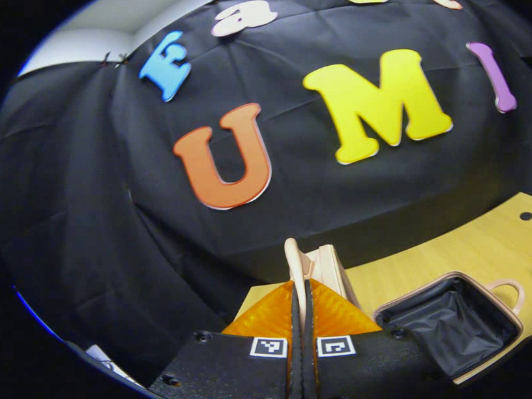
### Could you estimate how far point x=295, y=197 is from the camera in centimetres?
51

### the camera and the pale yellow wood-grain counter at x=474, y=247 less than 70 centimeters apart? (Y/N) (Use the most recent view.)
Y

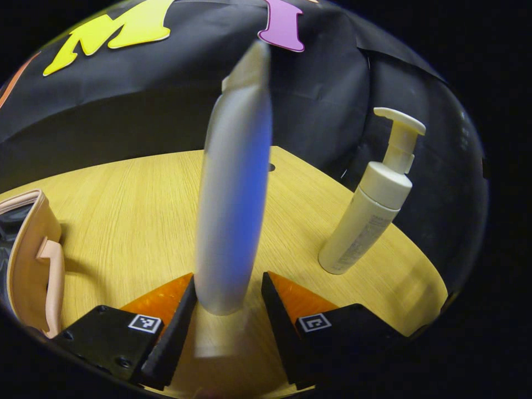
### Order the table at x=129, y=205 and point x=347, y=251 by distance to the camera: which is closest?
point x=347, y=251

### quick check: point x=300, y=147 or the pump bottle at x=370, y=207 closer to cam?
pump bottle at x=370, y=207

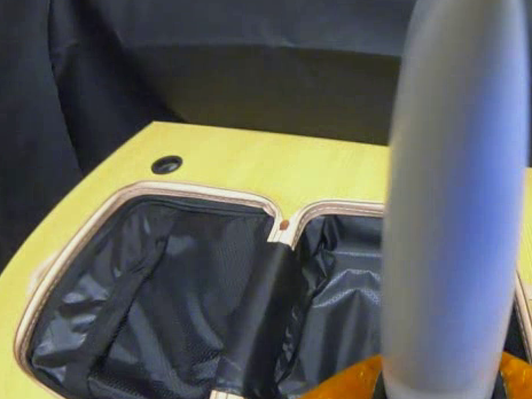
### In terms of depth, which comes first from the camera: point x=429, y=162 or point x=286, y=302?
point x=429, y=162

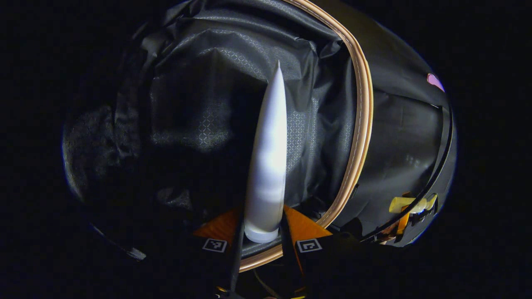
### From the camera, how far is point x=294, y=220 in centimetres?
10

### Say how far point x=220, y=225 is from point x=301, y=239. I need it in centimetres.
6

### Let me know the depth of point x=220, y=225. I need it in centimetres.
8

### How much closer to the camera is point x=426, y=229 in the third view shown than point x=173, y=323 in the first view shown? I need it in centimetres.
46

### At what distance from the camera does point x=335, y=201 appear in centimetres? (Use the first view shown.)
48

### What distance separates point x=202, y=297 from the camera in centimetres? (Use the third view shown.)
29

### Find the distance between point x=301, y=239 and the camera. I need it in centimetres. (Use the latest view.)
7

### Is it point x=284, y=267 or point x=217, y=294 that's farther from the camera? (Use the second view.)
point x=284, y=267

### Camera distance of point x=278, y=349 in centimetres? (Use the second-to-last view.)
25

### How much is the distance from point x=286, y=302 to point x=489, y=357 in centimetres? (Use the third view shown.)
21

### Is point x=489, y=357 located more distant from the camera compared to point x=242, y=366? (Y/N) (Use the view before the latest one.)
N

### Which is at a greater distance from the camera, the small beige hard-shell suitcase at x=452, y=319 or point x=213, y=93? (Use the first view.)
point x=213, y=93

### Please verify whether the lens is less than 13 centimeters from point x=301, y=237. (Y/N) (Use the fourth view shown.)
Y

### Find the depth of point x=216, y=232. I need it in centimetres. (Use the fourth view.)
7

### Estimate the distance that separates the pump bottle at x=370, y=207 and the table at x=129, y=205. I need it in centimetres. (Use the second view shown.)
27

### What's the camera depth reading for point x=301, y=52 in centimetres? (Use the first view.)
40

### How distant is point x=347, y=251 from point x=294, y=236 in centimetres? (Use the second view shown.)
7

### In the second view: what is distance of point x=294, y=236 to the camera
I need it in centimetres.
20

